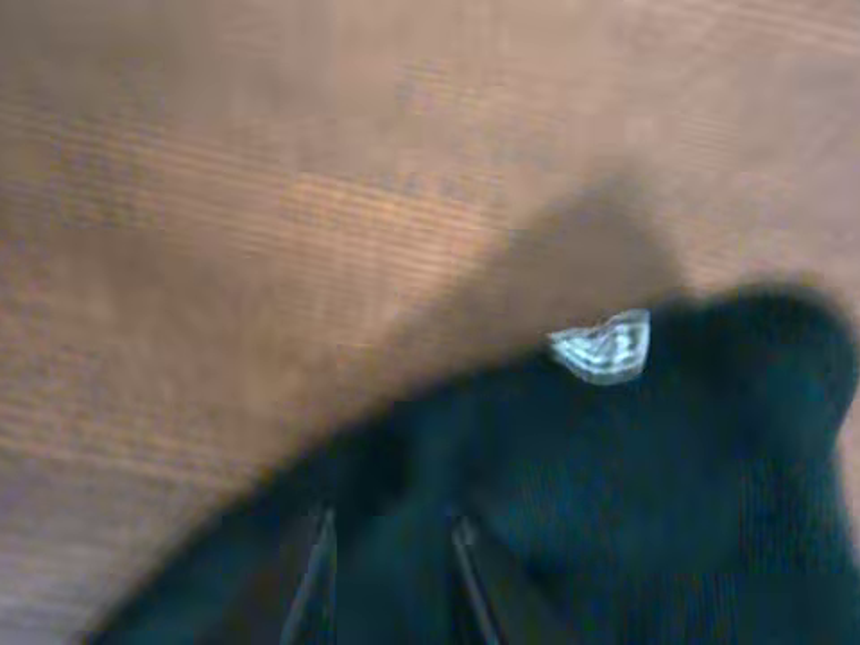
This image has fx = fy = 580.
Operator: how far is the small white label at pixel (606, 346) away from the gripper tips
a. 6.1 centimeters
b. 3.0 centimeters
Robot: a.
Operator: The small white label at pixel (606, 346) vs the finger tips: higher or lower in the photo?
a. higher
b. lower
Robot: a.
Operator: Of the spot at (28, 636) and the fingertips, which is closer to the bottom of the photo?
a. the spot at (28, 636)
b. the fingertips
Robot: a.
